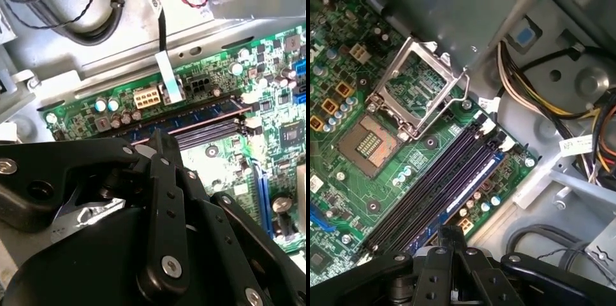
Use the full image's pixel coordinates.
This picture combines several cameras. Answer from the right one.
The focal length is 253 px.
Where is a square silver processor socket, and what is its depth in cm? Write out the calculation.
Position in the image: (372, 137)
Edges: (350, 130), (386, 161)
Span in the image = √((386 - 350)² + (161 - 130)²) = 48 px
Real span ≈ 3.9 cm
Distance from the camera = focal length · real span / span in the image = 253 · 3.9 / 48 = 20.6 cm
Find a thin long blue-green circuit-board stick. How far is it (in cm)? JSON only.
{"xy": [473, 185], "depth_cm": 18.6}
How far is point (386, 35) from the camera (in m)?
0.193
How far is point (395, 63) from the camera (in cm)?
18.9
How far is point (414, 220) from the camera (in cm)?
21.5
